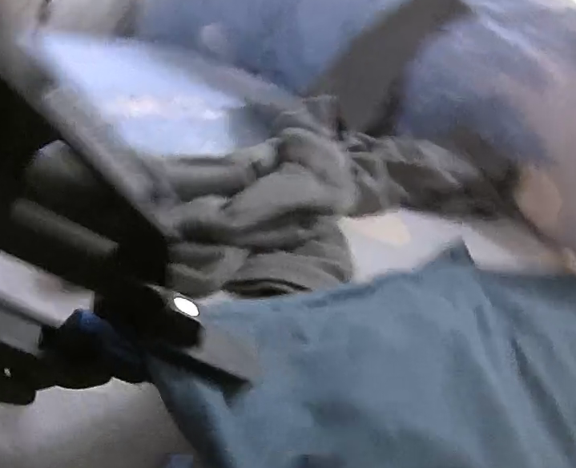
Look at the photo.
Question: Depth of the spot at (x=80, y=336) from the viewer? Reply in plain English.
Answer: Measured from the camera, the spot at (x=80, y=336) is 0.172 m away.

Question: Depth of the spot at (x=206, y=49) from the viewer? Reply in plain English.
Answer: Measured from the camera, the spot at (x=206, y=49) is 0.892 m away.

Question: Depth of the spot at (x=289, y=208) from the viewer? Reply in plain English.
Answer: Measured from the camera, the spot at (x=289, y=208) is 0.327 m away.

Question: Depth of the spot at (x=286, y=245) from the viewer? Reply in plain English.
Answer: Measured from the camera, the spot at (x=286, y=245) is 0.320 m away.

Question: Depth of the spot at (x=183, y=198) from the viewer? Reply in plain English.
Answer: Measured from the camera, the spot at (x=183, y=198) is 0.311 m away.

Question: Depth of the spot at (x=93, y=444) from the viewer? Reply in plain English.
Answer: Measured from the camera, the spot at (x=93, y=444) is 0.189 m away.

